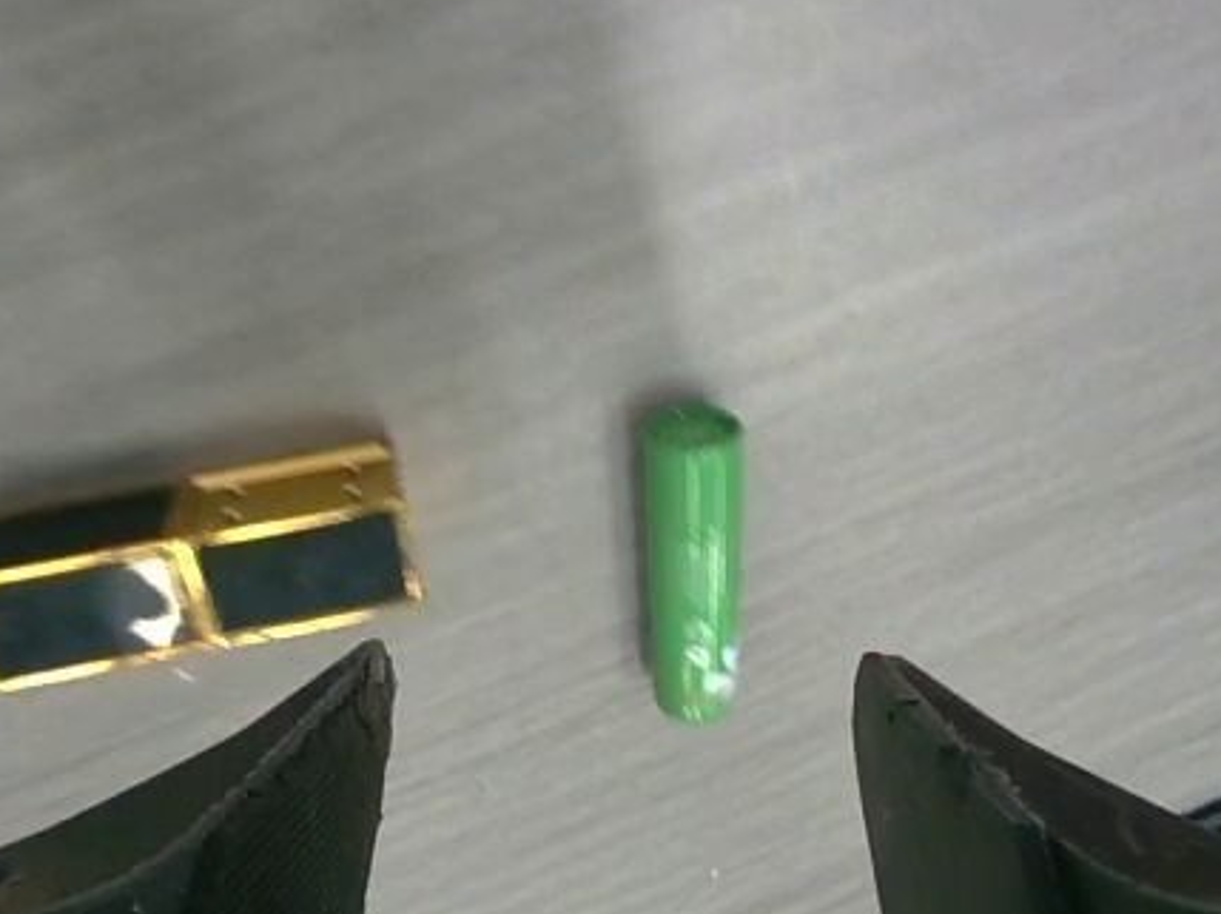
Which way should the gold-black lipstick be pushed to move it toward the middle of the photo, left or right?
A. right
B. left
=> A.
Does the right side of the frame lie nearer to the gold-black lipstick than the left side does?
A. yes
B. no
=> B.
